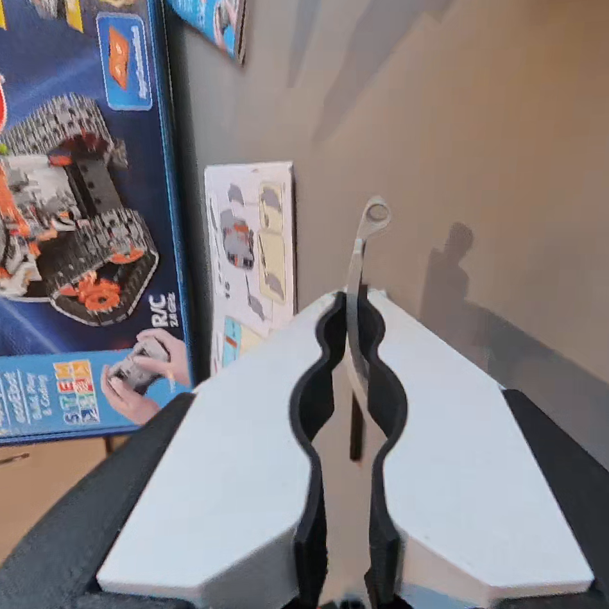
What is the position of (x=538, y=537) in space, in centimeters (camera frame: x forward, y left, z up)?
(6.4, -3.2, -3.2)

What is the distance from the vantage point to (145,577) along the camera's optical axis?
6.5 centimetres

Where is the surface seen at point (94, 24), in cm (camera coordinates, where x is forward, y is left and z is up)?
(34.5, 12.4, 16.8)

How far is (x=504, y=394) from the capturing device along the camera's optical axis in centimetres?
9.0

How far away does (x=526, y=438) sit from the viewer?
0.080 metres

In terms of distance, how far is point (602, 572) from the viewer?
0.059 m

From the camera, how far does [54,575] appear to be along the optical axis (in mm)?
67

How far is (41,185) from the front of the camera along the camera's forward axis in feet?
1.174

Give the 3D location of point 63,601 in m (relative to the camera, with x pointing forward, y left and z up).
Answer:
(0.064, 0.029, -0.036)

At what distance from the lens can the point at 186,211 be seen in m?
0.410

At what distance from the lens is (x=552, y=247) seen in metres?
0.132

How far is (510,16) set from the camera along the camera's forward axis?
0.453 feet
